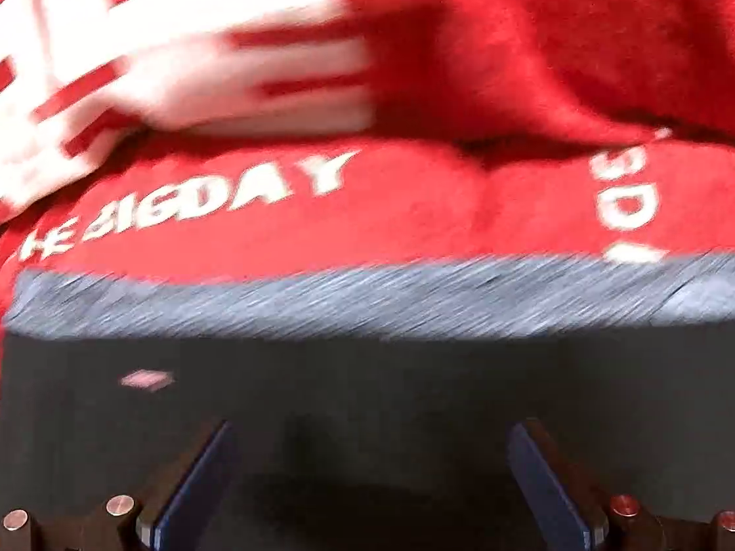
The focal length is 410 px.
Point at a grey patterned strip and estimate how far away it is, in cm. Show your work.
Location: (483, 298)
Edges: (448, 263), (450, 339)
Apparent size = sqrt((450 - 448)**2 + (339 - 263)**2) = 76 px
True size ~ 3.7 cm
Depth = focal length * true size / apparent size = 410 * 3.7 / 76 = 20.0 cm
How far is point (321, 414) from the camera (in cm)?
17.5
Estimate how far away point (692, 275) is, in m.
0.16
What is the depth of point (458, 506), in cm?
15.4
